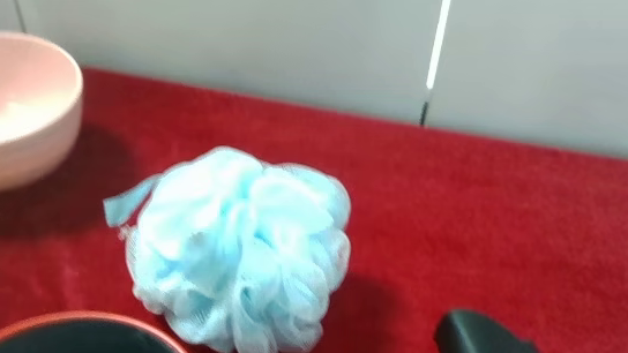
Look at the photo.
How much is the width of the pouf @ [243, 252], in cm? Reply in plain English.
12.6 cm
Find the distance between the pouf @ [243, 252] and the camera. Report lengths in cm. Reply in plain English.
It's about 40.6 cm away.
